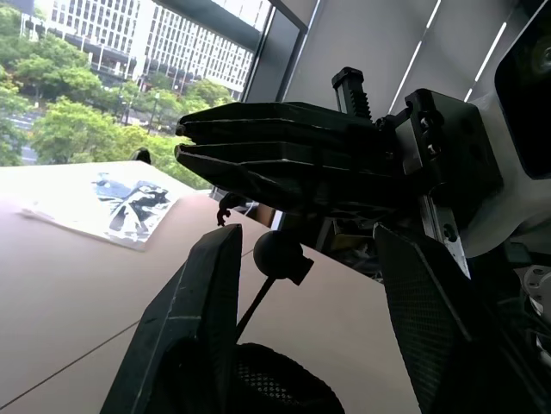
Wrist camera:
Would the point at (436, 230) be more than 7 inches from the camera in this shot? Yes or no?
No
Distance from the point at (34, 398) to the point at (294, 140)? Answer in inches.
About 10.5 inches
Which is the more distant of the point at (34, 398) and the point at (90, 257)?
The point at (90, 257)
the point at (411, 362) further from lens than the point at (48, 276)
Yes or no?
No
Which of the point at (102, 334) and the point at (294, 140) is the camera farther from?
The point at (102, 334)
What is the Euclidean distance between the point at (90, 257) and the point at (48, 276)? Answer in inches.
About 2.3 inches
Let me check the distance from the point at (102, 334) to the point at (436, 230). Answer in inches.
About 12.1 inches
